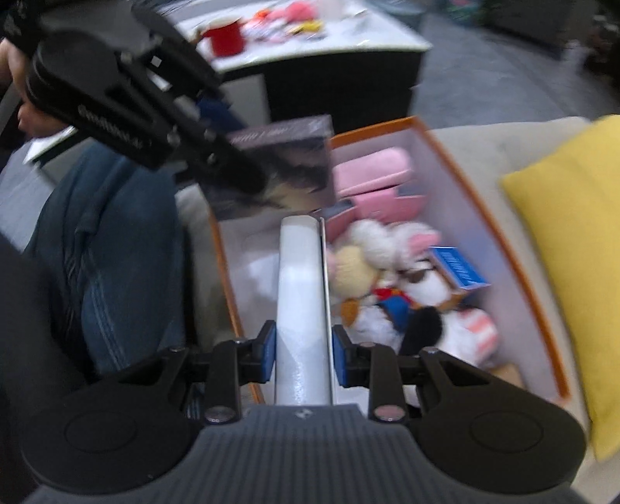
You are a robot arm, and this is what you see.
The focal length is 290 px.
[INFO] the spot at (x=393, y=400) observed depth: 6.3cm.
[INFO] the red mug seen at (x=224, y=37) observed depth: 48.3cm.
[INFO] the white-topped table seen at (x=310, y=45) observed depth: 54.1cm.
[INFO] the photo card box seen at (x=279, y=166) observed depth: 15.2cm.
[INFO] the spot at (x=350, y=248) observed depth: 25.2cm.
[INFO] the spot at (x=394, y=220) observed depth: 25.0cm.
